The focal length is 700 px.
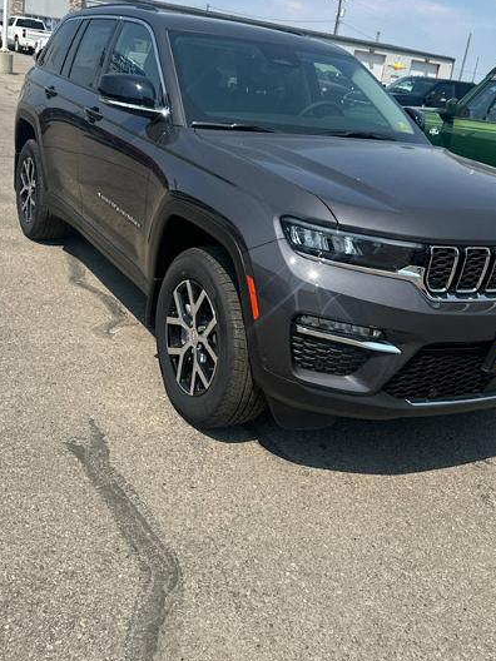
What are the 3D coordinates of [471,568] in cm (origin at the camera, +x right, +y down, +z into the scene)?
(83, 88, 269)

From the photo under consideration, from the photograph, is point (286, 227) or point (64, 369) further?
point (64, 369)

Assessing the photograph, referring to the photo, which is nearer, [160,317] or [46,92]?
[160,317]

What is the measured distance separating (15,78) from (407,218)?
862 inches

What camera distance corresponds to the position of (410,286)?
2589 mm

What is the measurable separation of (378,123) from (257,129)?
3.08ft

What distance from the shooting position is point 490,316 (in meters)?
2.72

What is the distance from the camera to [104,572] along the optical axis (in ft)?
7.98

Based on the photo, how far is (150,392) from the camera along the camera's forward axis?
11.9 ft

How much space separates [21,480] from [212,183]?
4.74 ft

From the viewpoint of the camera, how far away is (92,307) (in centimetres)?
465

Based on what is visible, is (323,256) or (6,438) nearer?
(323,256)

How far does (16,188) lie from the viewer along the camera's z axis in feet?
19.9

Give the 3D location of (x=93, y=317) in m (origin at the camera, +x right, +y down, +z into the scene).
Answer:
(-0.98, -0.09, 4.49)

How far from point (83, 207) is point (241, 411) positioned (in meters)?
2.21

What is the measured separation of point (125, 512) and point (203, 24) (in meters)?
2.83

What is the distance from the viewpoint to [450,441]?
3490mm

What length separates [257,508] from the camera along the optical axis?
2841 mm

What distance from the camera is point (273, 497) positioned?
2.92 metres

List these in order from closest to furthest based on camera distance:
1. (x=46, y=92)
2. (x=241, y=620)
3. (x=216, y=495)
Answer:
1. (x=241, y=620)
2. (x=216, y=495)
3. (x=46, y=92)

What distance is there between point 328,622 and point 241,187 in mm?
1638

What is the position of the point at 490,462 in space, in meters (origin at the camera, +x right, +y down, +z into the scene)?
(1.15, 0.62, 3.39)

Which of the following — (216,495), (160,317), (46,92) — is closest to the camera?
(216,495)
